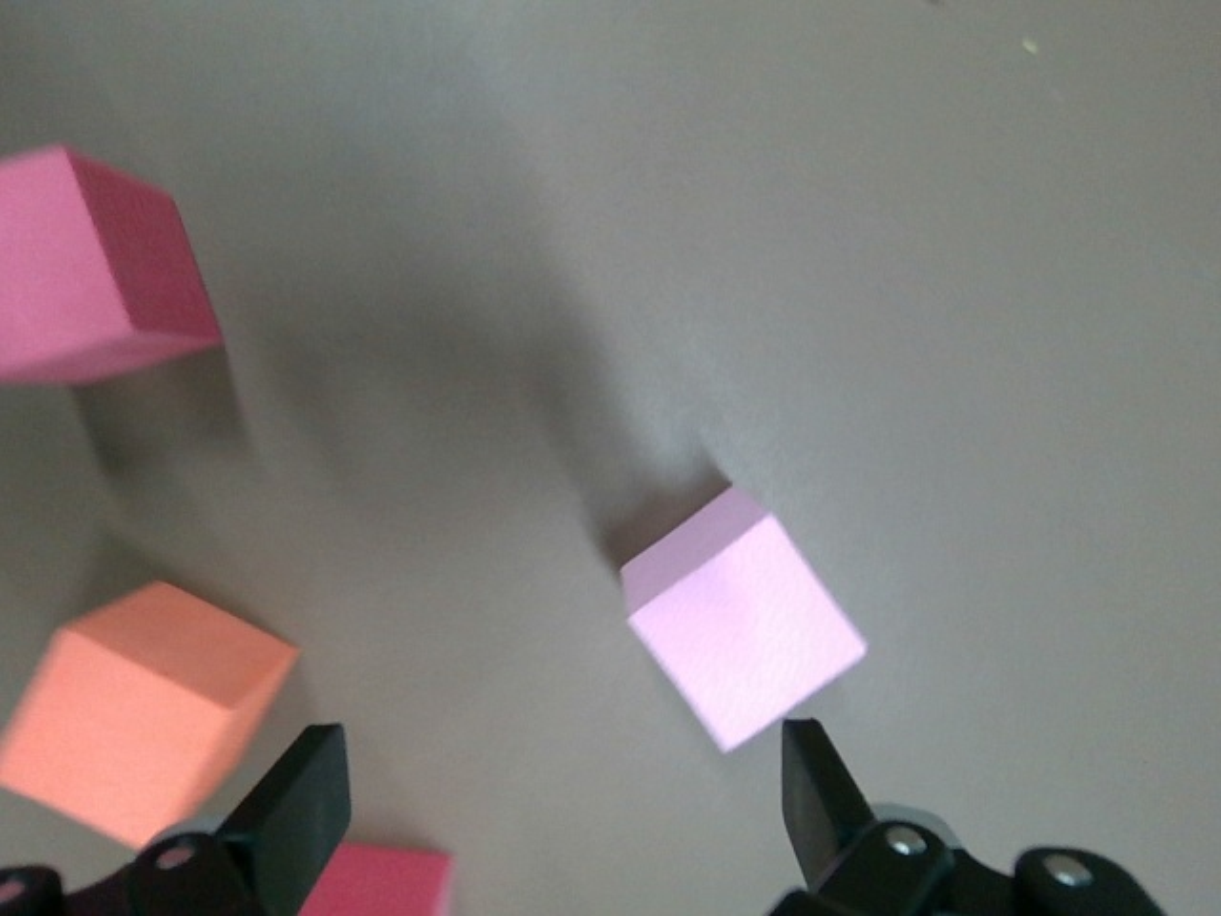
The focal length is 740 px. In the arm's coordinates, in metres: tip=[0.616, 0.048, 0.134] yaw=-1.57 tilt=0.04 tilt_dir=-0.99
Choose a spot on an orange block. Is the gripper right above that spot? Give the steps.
Orange block: at (145, 701)
Where the gripper would land: (573, 574)
Error right in the picture ≈ -0.142 m
Error up in the picture ≈ -0.026 m
Picture right, in the arm's axes = (cos(yaw), sin(yaw)) = (cos(-1.57), sin(-1.57)) = (0.001, -1.000)
Picture up, in the arm's axes = (-sin(yaw), cos(yaw)) = (1.000, 0.001)
Move = error right * picture right + error up * picture up = -0.142 * (0.001, -1.000) + (-0.026) * (1.000, 0.001) = (-0.026, 0.142) m
Goal = tip + move = (0.616, 0.048) + (-0.026, 0.142) = (0.590, 0.190) m
Length of the move = sqrt((-0.026)^2 + 0.142^2) = 0.144 m
Lined up (within 0.02 m)? 0.144 >= 0.02, so no
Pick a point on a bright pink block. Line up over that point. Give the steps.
Bright pink block: at (367, 878)
Where the gripper would land: (573, 574)
Error right in the picture ≈ -0.084 m
Error up in the picture ≈ -0.118 m
Picture right, in the arm's axes = (cos(yaw), sin(yaw)) = (cos(-1.57), sin(-1.57)) = (0.001, -1.000)
Picture up, in the arm's axes = (-sin(yaw), cos(yaw)) = (1.000, 0.001)
Move = error right * picture right + error up * picture up = -0.084 * (0.001, -1.000) + (-0.118) * (1.000, 0.001) = (-0.118, 0.084) m
Goal = tip + move = (0.616, 0.048) + (-0.118, 0.084) = (0.498, 0.132) m
Length of the move = sqrt((-0.118)^2 + 0.084^2) = 0.145 m
Lined up before moving (within 0.02 m)? 0.145 >= 0.02, so no
